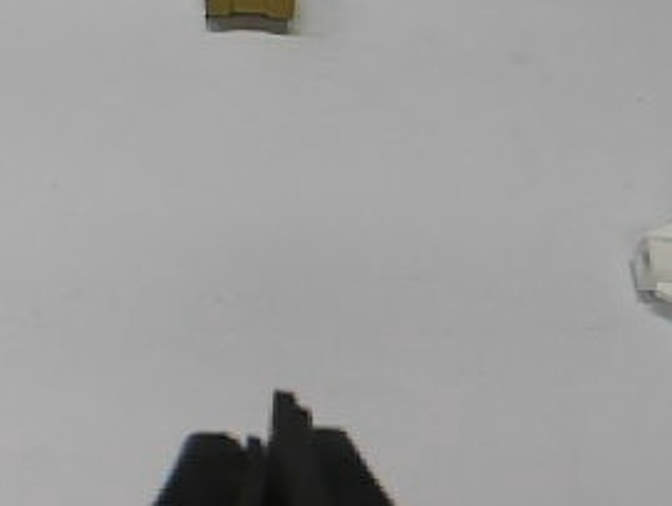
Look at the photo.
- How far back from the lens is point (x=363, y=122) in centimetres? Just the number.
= 44.3
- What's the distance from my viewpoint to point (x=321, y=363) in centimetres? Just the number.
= 37.6
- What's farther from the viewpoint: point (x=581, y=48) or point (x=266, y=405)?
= point (x=581, y=48)
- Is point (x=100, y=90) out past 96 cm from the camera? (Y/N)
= N
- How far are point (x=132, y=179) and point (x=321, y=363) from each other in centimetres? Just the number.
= 9.4
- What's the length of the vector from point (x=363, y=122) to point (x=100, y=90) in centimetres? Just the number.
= 9.6
